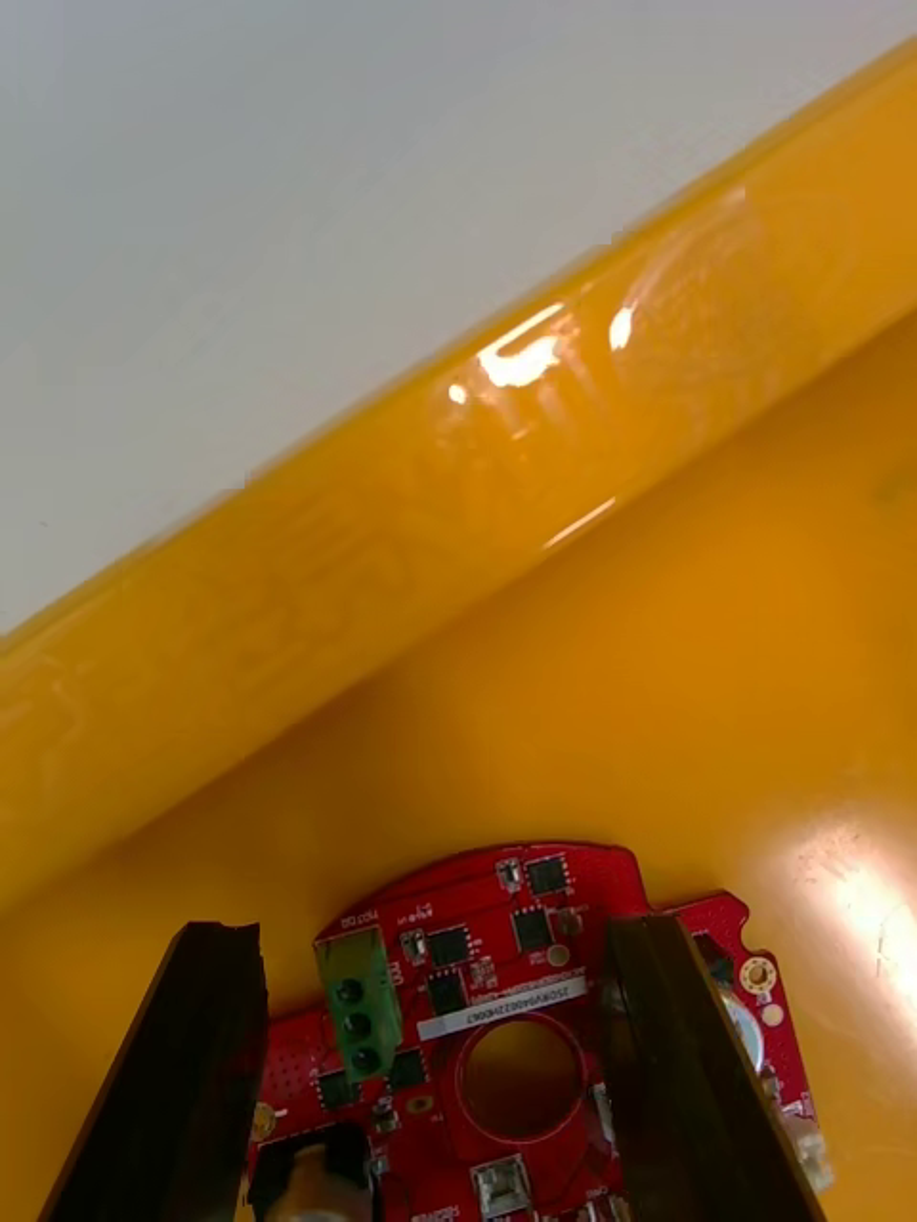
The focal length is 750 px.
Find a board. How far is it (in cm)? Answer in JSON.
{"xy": [516, 995], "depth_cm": 12.0}
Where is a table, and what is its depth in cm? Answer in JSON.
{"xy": [287, 191], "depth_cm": 11.1}
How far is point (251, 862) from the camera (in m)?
0.119
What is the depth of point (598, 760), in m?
0.122
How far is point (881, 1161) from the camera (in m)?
0.136
